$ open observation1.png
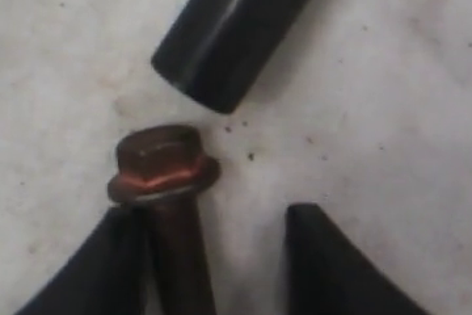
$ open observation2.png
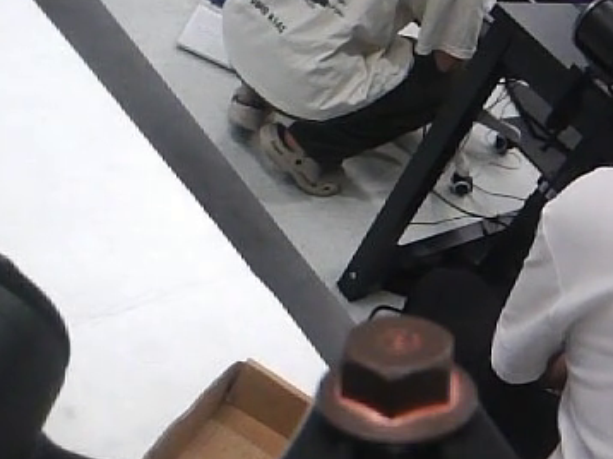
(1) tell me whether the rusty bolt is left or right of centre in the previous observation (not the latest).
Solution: Left.
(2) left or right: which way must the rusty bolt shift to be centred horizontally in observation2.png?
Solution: Left.
